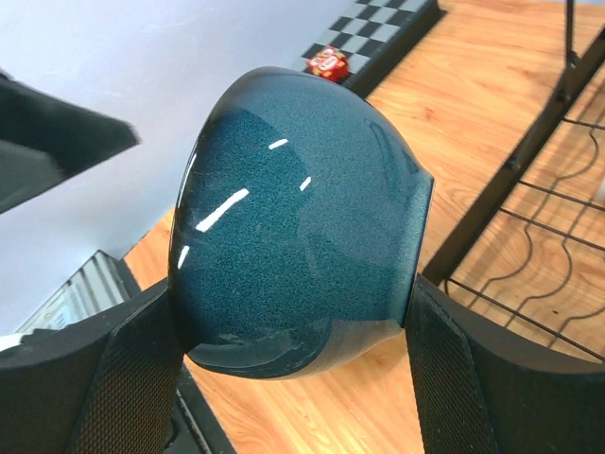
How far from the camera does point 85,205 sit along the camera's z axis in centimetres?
69.0

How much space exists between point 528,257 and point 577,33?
0.329m

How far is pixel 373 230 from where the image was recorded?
118mm

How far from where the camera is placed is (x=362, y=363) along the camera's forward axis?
1.364 ft

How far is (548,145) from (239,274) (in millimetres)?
458

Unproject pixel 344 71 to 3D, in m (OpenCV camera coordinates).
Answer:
(0.065, -0.238, 0.617)

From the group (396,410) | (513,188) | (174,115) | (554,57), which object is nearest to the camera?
(396,410)

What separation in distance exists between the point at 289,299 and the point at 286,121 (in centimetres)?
5.0

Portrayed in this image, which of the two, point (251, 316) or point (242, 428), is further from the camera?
point (242, 428)

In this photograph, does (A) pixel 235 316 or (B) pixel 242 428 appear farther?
(B) pixel 242 428

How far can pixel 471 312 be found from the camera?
0.102 meters

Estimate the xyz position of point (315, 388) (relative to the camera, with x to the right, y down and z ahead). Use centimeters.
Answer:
(1.4, 16.9, 42.5)

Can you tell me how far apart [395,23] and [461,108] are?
20.3 centimetres

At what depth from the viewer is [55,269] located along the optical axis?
0.711m

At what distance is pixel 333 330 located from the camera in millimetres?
118

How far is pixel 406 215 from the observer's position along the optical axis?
0.407 feet

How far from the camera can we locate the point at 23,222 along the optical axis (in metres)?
0.648

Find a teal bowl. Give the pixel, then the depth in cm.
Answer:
[296,208], 10.9 cm
